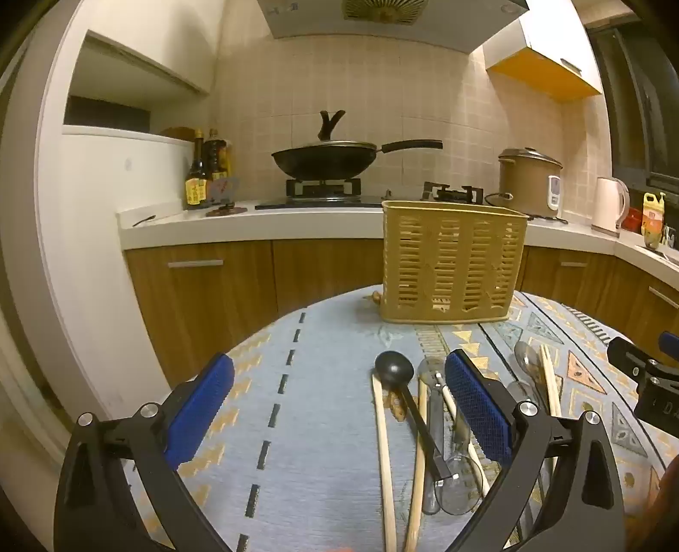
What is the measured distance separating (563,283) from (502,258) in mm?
524

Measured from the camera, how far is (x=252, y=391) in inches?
8.66

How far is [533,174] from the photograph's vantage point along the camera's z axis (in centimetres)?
68.2

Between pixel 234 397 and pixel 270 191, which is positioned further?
pixel 270 191

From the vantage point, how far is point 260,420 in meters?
0.189

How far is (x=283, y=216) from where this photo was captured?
0.476 meters

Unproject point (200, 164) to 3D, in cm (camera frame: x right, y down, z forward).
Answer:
(-44.4, -36.1, 71.1)

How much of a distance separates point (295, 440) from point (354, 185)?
28.44 inches

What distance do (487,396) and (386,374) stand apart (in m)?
0.164

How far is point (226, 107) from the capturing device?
0.878 meters

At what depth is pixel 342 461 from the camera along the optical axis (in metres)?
0.153

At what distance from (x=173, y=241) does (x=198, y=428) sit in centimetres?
53.1

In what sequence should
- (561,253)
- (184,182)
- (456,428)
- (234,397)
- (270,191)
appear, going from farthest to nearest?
(270,191) > (184,182) > (561,253) > (234,397) > (456,428)

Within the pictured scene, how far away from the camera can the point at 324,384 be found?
0.231m

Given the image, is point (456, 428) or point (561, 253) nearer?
point (456, 428)

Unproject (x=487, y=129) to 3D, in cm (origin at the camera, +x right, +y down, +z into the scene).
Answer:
(67.0, -67.0, 92.8)

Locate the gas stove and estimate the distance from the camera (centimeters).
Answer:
(323, 188), 73.5 centimeters

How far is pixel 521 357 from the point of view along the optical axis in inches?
9.25
